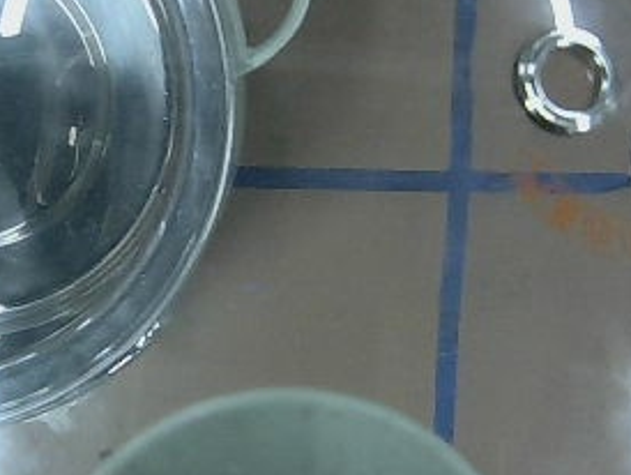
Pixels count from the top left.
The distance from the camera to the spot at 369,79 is 19.7 inches.
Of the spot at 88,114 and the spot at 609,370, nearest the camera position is the spot at 88,114.
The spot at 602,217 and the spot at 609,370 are 2.9 inches apart.
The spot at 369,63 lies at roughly 19.7 inches from the camera.
